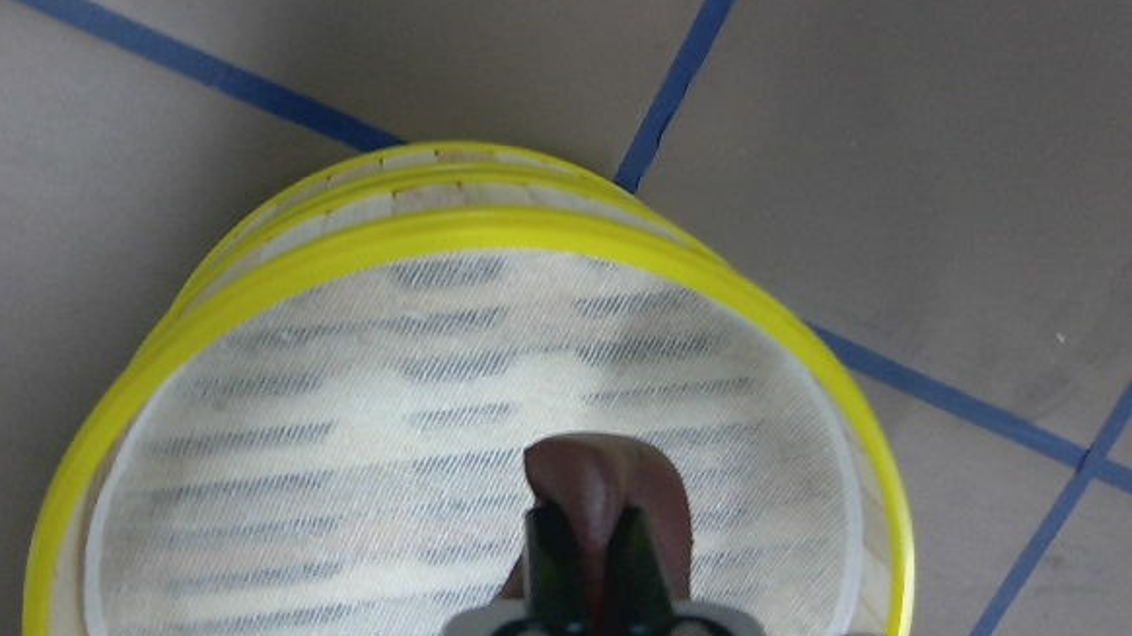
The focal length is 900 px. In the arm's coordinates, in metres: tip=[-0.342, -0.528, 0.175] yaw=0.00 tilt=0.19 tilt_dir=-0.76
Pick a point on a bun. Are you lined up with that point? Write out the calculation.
Bun: pixel (611, 500)
Going straight down, the gripper lands at: (516, 378)
Offset right in the picture: about 0.003 m
Offset up in the picture: about 0.016 m (measured in the arm's xy plane; from this camera angle, the point appears below the landing spot)
Picture right, in the arm's axes = (cos(yaw), sin(yaw)) = (cos(0.00), sin(0.00)) = (1.000, 0.000)
Picture up, in the arm's axes = (-sin(yaw), cos(yaw)) = (0.000, 1.000)
Move = offset right * picture right + offset up * picture up = 0.003 * (1.000, 0.000) + 0.016 * (0.000, 1.000) = (0.003, 0.016) m
New position = tip + move = (-0.342, -0.528) + (0.003, 0.016) = (-0.339, -0.512) m
Length of the move = sqrt(0.003^2 + 0.016^2) = 0.016 m
Lined up (within 0.02 m)? 0.016 < 0.02, so yes
